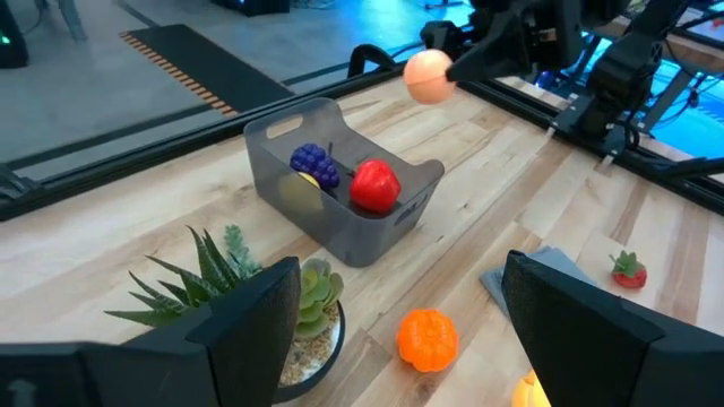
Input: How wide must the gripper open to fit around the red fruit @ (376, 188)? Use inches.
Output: 2.2 in
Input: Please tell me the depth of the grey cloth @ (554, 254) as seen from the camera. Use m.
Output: 0.426 m
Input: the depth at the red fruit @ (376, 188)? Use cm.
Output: 41.6 cm
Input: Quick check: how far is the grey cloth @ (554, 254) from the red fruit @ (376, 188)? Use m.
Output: 0.223 m
